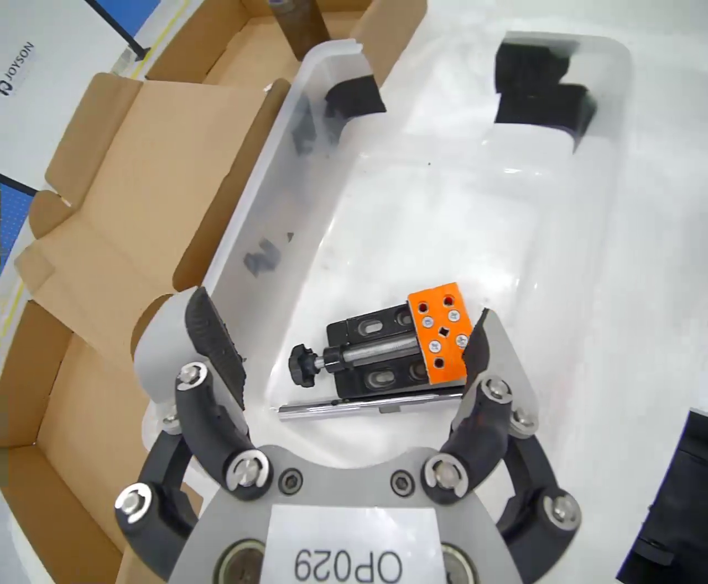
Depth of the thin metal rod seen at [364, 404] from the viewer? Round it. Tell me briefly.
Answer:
Roughly 20 centimeters from the viewpoint.
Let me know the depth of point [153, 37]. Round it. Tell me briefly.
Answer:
That's 198 centimeters.
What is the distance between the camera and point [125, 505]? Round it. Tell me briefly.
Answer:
Looks like 6 centimeters.
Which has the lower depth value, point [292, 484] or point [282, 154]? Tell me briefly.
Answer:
Point [292, 484] is closest.
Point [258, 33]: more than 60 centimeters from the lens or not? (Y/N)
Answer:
N
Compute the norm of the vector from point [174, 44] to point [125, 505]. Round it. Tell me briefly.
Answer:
Around 53 centimeters.
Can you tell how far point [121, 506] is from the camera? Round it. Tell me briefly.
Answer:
It's roughly 6 centimeters from the lens.
